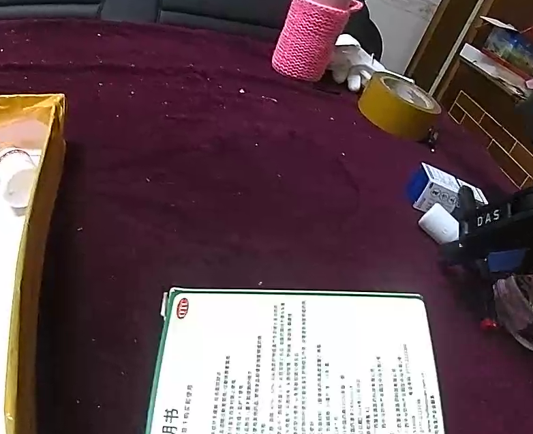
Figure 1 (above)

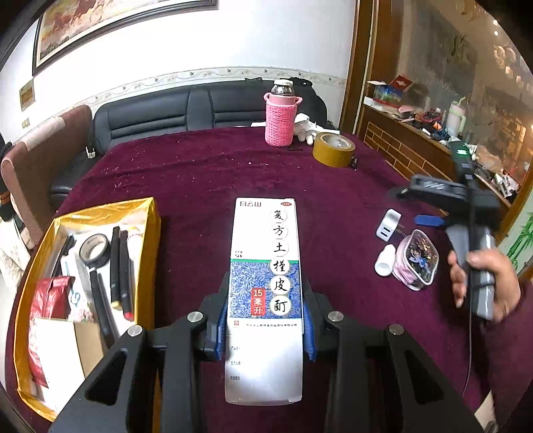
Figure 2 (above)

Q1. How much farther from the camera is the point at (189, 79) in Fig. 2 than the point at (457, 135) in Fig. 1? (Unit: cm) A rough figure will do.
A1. 61 cm

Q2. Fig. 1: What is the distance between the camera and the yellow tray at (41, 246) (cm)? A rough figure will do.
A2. 19 cm

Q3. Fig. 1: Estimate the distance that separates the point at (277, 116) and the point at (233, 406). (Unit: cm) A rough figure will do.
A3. 39 cm

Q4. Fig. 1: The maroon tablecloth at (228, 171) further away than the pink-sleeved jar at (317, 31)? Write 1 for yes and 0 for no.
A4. 0

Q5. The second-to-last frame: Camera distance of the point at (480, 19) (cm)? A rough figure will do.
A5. 124 cm

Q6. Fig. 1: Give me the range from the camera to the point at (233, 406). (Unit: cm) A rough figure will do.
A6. 9 cm

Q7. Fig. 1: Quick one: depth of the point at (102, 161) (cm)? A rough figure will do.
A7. 30 cm

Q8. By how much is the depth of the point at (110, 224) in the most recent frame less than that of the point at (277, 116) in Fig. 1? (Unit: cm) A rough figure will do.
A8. 18 cm

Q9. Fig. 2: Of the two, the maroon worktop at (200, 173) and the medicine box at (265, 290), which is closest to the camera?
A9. The medicine box

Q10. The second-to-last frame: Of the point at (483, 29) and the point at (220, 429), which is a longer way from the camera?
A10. The point at (483, 29)

